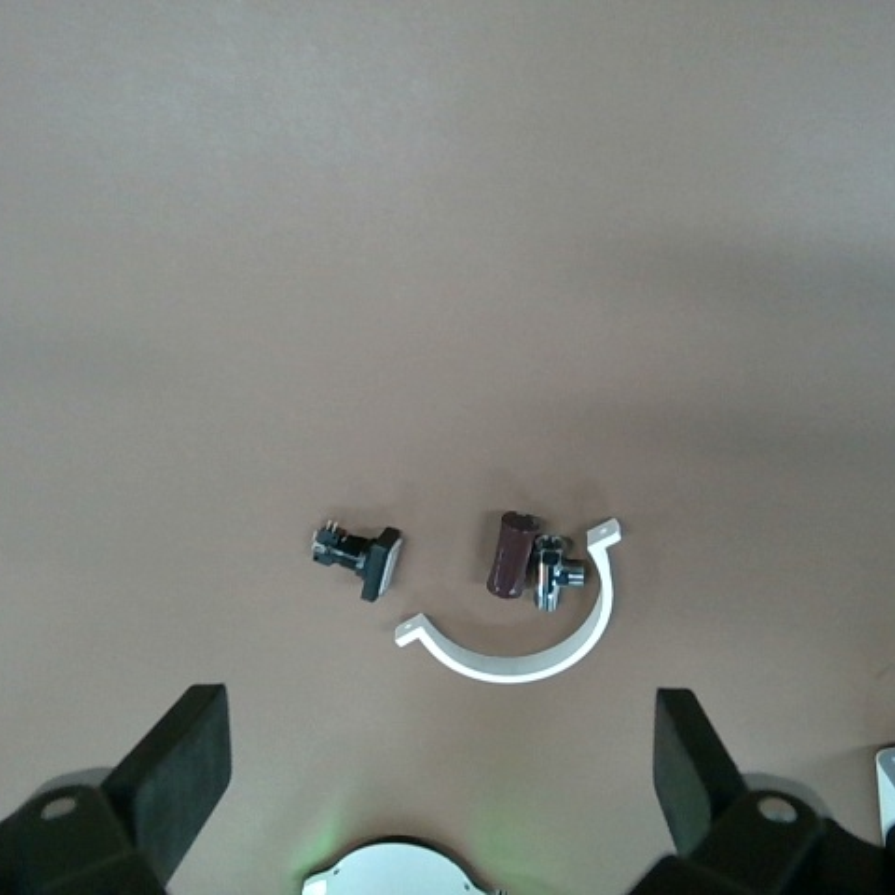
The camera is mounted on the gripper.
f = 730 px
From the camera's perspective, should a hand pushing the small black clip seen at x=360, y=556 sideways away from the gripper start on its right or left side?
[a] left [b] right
b
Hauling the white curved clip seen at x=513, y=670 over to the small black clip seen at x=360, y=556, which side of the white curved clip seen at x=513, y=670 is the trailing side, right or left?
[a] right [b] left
a
